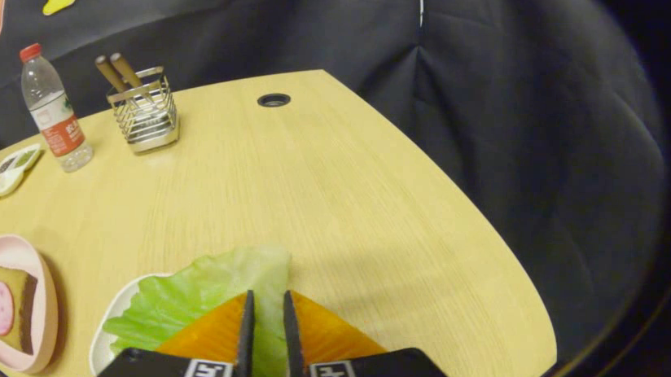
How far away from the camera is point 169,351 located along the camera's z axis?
0.219 ft

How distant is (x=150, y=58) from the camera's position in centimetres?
43.2

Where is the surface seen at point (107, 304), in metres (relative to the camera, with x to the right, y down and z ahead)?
(-0.172, 0.112, 0.127)

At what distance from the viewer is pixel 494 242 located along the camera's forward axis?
0.727ft

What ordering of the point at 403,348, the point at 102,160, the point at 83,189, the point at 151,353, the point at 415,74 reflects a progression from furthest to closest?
the point at 415,74
the point at 102,160
the point at 83,189
the point at 403,348
the point at 151,353

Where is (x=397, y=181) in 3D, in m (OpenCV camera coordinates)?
(0.067, -0.008, 0.276)

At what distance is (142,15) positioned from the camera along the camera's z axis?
1.121 ft

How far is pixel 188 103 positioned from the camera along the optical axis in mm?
386

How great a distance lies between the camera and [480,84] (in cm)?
51.5

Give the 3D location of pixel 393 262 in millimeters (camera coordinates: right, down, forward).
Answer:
(49, 67, 200)

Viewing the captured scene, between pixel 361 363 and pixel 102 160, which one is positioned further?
pixel 102 160

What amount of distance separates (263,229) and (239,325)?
0.12 meters

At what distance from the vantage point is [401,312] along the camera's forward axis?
0.545 ft

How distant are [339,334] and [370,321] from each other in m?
0.07

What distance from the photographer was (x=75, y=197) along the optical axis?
199mm

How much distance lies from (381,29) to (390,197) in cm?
59.8

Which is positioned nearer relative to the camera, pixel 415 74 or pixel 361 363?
pixel 361 363

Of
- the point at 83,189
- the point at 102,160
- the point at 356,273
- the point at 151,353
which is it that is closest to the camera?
the point at 151,353

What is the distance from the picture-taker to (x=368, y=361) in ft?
0.23

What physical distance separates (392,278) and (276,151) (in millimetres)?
203

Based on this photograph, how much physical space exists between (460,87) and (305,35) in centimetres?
42.4

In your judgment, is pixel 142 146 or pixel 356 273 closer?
pixel 356 273

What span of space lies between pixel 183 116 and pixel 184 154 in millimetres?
125
